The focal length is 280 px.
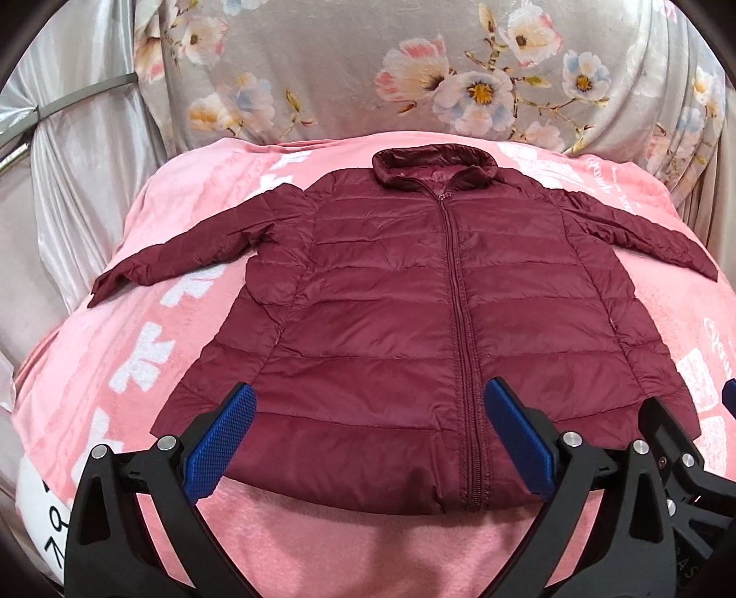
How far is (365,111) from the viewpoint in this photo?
23.68 inches

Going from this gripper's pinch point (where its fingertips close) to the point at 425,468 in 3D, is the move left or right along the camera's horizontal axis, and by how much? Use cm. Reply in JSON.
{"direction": "right", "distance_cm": 3.5}

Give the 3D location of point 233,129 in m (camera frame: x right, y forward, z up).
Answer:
(-0.384, 0.640, 0.485)

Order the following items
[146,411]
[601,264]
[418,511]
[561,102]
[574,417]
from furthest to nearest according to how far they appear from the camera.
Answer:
1. [561,102]
2. [601,264]
3. [146,411]
4. [574,417]
5. [418,511]

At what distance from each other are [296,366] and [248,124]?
732 millimetres

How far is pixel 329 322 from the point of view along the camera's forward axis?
261 mm

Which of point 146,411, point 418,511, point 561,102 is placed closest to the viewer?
point 418,511

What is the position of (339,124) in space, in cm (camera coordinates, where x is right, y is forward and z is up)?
(-7.5, 64.2, 45.5)

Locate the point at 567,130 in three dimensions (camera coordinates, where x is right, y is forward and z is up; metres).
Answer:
(0.553, 0.533, 0.464)

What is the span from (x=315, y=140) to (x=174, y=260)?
50.8 centimetres

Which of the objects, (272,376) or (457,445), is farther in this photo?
(272,376)

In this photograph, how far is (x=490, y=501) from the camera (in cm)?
12.7

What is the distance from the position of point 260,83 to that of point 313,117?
0.18m

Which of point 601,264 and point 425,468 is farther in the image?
point 601,264

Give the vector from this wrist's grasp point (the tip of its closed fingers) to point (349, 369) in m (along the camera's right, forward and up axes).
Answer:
(-0.014, 0.088, -0.021)

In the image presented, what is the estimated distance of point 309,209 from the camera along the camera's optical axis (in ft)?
1.40

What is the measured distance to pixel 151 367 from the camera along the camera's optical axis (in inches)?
10.16

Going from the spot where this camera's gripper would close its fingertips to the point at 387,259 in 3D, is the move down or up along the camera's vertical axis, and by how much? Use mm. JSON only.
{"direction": "up", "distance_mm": 79}

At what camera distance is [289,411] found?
191 mm

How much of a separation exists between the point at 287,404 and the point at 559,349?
228 mm

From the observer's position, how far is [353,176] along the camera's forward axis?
1.601 ft

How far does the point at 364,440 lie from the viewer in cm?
16.6

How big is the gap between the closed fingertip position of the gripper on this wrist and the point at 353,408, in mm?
72

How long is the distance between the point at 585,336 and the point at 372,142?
0.63 metres

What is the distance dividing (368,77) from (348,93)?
0.06 m

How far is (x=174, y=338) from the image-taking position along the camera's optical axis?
28.8 centimetres

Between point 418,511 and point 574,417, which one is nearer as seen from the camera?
point 418,511
